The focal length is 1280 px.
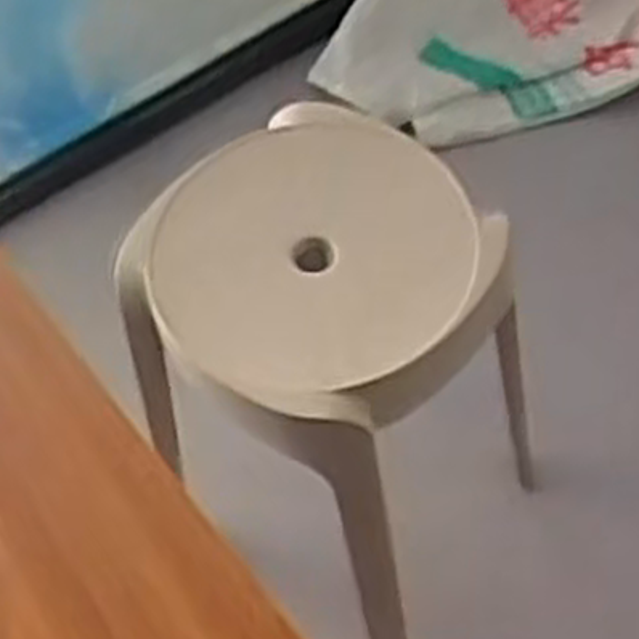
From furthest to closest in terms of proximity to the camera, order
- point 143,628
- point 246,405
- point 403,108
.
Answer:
point 403,108 → point 246,405 → point 143,628

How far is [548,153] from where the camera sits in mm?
1600

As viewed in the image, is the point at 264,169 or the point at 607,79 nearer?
the point at 264,169

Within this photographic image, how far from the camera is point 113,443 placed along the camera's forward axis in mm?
561

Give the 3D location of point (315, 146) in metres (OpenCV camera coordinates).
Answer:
(-0.003, -0.137, 1.021)

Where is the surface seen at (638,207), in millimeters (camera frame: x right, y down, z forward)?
(408, -143, 1620)

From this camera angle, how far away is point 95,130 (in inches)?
64.94

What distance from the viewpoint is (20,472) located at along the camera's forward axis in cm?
55.2

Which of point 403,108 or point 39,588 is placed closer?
point 39,588

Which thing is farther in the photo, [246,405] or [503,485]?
[503,485]

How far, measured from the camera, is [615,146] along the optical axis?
1.61 metres

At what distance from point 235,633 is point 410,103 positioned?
119.8 centimetres

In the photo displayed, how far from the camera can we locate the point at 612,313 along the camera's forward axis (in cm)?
166.6

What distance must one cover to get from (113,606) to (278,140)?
1.874 ft

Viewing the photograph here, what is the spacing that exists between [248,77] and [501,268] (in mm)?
849

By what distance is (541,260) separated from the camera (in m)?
1.61

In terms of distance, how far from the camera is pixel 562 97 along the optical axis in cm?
163.0

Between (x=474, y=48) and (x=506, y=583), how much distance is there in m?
0.71

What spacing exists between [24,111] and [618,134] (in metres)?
0.74

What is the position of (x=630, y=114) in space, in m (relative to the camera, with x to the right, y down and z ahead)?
(0.398, -0.262, 1.625)

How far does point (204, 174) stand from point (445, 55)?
2.276 feet

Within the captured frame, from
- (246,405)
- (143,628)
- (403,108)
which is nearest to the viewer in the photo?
(143,628)

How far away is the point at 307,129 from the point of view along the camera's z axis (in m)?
1.03
